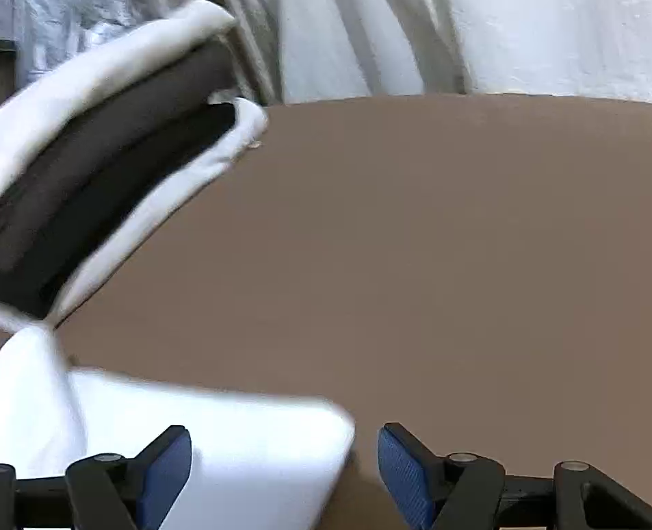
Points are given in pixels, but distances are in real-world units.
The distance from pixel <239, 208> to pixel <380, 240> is 0.15 m.
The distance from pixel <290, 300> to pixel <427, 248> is 0.09 m.
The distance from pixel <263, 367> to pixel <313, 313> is 0.05 m.
